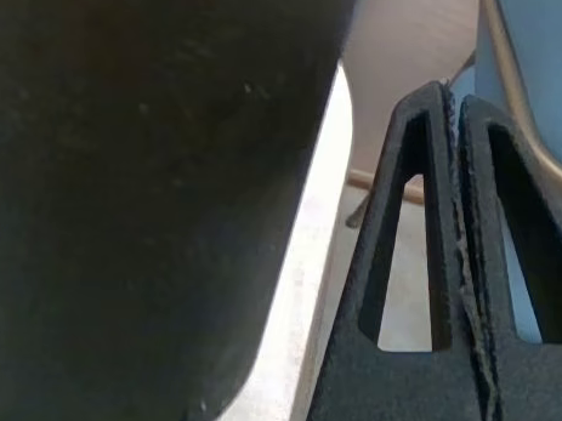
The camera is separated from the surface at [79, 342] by 0.101 m.
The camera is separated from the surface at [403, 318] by 1.296 m.
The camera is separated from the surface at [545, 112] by 0.637 m.
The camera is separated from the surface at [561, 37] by 0.603 m.
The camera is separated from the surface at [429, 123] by 0.113 m.
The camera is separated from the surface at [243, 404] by 0.192 m.
